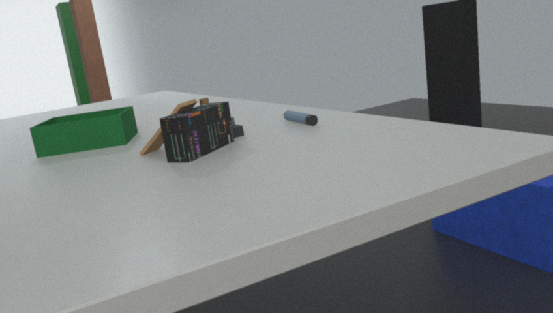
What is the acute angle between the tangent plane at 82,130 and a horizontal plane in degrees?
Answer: 90
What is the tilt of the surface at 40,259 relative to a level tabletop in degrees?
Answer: 0
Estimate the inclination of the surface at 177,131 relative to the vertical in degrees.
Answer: 0
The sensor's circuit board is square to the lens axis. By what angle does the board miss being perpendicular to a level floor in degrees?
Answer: 13
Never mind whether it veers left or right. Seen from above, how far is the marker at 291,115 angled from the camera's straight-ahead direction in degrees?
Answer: 22
